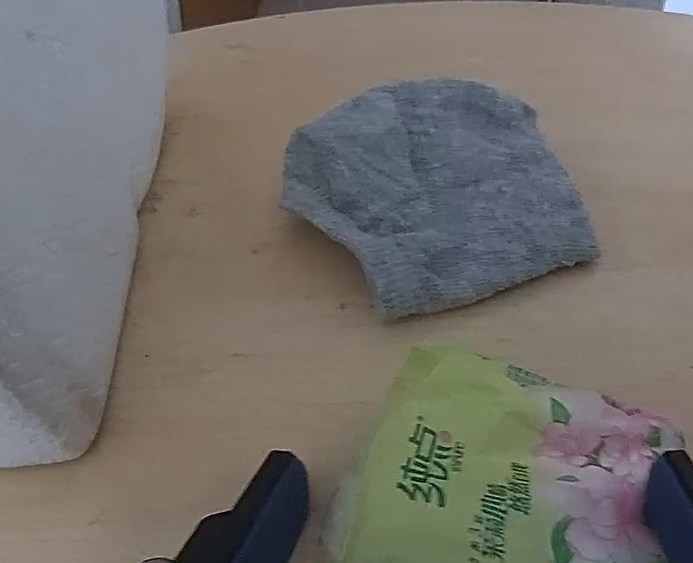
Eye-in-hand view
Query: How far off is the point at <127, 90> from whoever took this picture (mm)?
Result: 174
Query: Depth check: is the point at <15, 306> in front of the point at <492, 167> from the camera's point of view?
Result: Yes.
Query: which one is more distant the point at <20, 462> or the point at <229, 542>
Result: point at <20, 462>
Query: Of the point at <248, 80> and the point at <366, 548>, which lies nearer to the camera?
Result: point at <366, 548>
